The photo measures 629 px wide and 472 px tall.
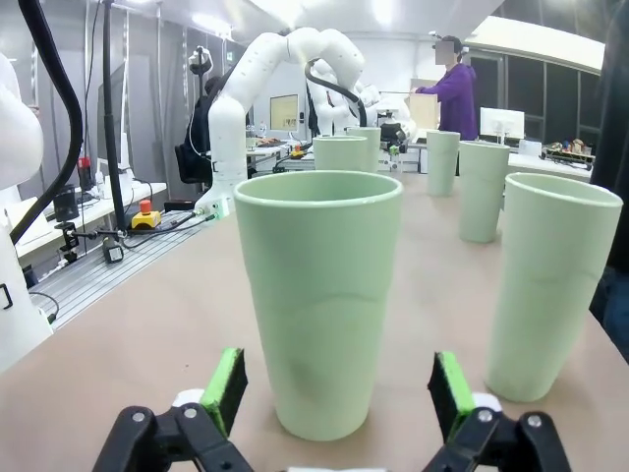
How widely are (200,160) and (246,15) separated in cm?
278.3

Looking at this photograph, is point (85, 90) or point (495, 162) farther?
point (85, 90)

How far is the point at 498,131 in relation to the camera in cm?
444.4

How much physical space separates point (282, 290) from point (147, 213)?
3.500 feet

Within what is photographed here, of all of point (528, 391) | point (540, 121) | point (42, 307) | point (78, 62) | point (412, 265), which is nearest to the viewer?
point (528, 391)

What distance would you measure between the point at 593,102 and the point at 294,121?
210.35 inches

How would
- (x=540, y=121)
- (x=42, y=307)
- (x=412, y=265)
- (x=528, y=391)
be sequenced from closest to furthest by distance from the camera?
1. (x=528, y=391)
2. (x=412, y=265)
3. (x=42, y=307)
4. (x=540, y=121)

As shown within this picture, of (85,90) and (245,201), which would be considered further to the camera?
(85,90)

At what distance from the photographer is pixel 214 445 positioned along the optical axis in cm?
7.3

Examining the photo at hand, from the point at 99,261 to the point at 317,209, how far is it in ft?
3.148

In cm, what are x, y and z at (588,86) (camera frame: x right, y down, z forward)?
(481.2, -281.8, 433.7)

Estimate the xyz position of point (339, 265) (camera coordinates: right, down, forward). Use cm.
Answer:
(1.1, 0.9, 15.4)

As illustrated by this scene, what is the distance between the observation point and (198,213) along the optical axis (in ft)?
3.509

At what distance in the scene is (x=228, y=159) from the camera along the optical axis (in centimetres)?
104.0

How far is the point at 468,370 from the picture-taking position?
0.268 m

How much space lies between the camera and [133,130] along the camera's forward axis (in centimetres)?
373.7

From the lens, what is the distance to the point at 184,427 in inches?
3.12

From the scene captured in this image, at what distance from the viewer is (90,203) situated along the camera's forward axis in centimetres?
109.5

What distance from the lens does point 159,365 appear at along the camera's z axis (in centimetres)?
28.3

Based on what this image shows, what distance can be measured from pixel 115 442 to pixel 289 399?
0.147 metres

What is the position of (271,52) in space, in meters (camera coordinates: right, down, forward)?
(-0.141, -0.632, 1.020)

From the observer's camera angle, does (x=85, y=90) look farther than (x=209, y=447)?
Yes

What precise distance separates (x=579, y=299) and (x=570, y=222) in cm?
5.4
